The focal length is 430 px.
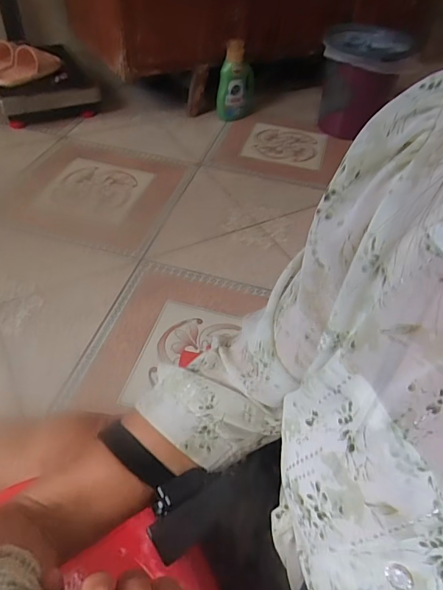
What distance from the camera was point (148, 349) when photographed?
771 millimetres

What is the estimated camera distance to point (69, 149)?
1250 millimetres

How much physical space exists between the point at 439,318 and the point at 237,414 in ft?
0.595

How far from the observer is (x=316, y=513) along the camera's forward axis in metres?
0.256

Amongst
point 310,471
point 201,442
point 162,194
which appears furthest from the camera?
point 162,194

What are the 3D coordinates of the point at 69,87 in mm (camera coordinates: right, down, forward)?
(-472, -643, 1333)

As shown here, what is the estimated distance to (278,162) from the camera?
1.283 m

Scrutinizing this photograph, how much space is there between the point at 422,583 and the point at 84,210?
3.246 feet

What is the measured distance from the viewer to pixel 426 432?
0.209 meters

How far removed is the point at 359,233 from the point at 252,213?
859mm

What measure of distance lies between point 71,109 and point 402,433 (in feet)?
4.705

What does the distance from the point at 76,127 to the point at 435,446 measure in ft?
4.648

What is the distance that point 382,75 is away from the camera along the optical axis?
4.154ft

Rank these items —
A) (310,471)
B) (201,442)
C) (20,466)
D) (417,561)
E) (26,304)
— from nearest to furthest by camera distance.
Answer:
1. (417,561)
2. (310,471)
3. (201,442)
4. (20,466)
5. (26,304)

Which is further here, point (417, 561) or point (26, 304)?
point (26, 304)

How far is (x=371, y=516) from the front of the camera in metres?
0.227

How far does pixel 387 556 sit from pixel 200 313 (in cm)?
63.6

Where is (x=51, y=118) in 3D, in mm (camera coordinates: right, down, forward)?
(-536, -557, 1356)

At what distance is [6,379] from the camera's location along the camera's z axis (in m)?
0.706

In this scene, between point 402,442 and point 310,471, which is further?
point 310,471

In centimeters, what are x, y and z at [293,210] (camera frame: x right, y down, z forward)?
(18.2, -21.4, 108.9)

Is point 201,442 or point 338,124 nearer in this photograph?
point 201,442

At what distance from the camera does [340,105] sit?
138.1 cm
